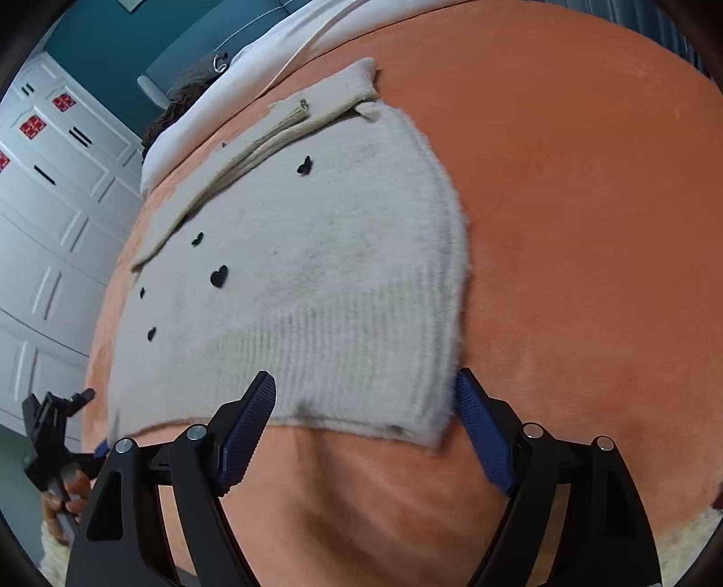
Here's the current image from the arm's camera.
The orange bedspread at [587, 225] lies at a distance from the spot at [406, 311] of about eleven centimetres.
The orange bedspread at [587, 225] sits eleven centimetres from the camera.
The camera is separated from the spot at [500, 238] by thirteen centimetres.
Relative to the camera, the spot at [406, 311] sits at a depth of twelve centimetres.
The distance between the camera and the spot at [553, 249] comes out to eleven centimetres.
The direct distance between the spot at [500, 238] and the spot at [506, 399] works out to eight centimetres.
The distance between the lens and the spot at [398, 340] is twelve centimetres.
